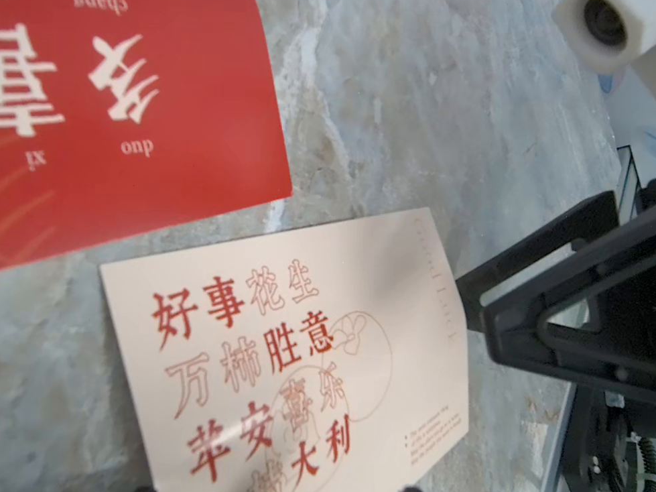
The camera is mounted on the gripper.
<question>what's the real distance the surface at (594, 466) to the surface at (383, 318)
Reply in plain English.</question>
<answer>They're about 21 cm apart.</answer>
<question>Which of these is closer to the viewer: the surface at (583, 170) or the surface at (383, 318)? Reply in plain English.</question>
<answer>That would be the surface at (383, 318).</answer>
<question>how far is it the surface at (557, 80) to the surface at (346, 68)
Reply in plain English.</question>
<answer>Close to 27 cm.</answer>
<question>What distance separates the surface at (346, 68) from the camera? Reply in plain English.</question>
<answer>The depth is 17 cm.</answer>
